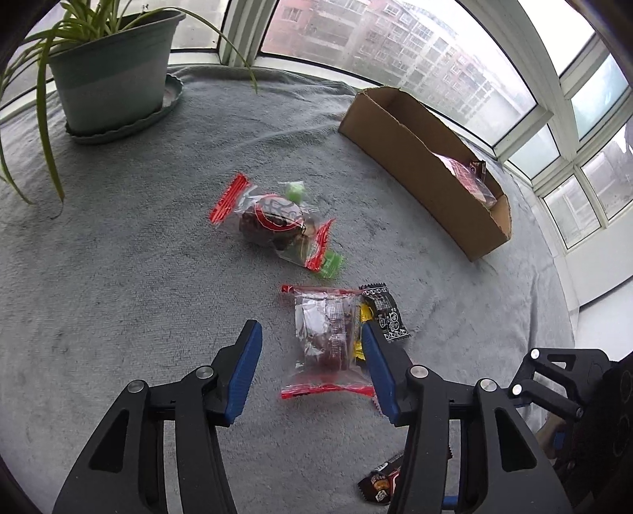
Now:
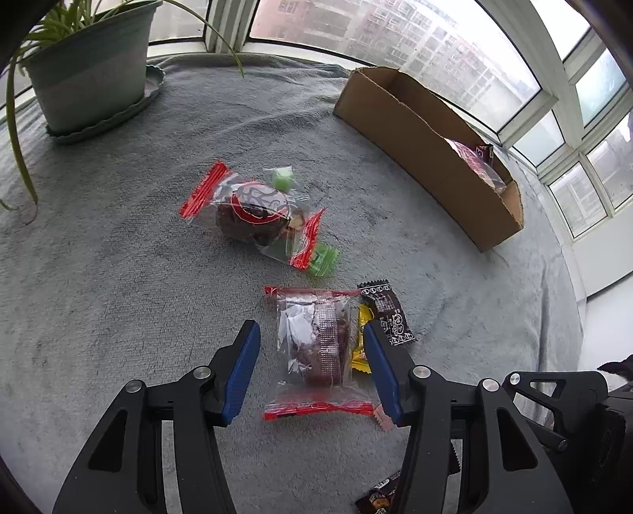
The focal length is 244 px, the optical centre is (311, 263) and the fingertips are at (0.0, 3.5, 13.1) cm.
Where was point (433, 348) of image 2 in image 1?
[424, 345]
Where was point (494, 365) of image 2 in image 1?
[483, 364]
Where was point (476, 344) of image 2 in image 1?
[465, 343]
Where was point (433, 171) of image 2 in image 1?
[427, 187]
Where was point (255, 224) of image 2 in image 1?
[275, 231]
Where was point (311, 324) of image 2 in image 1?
[323, 316]
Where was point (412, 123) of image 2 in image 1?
[409, 142]
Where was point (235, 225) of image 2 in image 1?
[256, 232]
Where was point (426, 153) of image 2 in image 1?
[421, 170]
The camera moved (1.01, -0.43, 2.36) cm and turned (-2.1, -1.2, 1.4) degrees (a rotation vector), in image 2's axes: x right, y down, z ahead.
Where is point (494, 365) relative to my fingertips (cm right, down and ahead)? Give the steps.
Match in image 1: (483, 364)
Lens distortion: too large to triangulate
Depth ≈ 17.9 cm
Right of the camera ≈ 18.6 cm
Down from the camera ≈ 10.4 cm
Offset = (right, down, depth) − fingertips = (18.6, 10.4, 17.9) − (0.0, 3.5, 13.1) = (18.6, 6.9, 4.8) cm
Between the fingers? no
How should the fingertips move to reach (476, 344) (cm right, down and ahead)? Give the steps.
Match in image 1: (465, 343)
Lens distortion: significant, but it mostly cancels in the depth
Without the rotation = (465, 343) rotated by (2.1, 1.2, -1.4) degrees = (472, 330)
Disparity in y = 330 − 344 = -14 px
Pixels from centre = 330 − 263 = 67 px
Depth = (focal length × move down − pixels from centre × move ahead) ÷ disparity = (244 × (-0.43) − 67 × 2.36) ÷ (-14) = (-104.92 − 158.12) ÷ (-14) = -263.04 ÷ (-14) = 18.8 cm
Right of the camera ≈ 16.1 cm
Down from the camera ≈ 7.9 cm
Offset = (right, down, depth) − fingertips = (16.1, 7.9, 18.8) − (0.0, 3.5, 13.1) = (16.1, 4.4, 5.7) cm
Between the fingers? no
